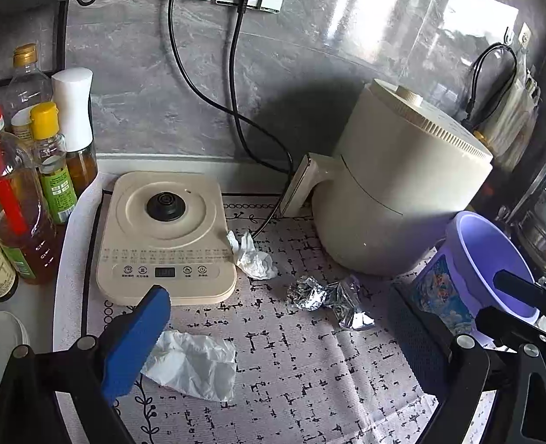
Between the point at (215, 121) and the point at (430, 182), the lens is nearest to the point at (430, 182).
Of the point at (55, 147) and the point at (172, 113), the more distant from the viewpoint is the point at (172, 113).
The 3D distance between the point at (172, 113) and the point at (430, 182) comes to 36.5 cm.
